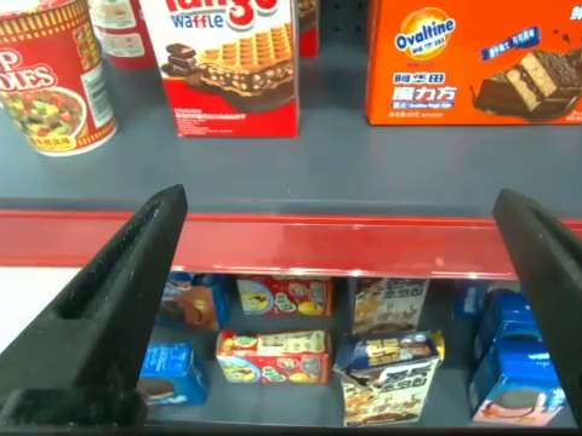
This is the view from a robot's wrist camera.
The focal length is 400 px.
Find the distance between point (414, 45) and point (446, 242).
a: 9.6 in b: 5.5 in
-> b: 5.5 in
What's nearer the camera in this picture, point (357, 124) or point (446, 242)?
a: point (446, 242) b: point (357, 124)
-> a: point (446, 242)
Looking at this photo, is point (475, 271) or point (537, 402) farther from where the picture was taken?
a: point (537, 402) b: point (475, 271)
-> a: point (537, 402)
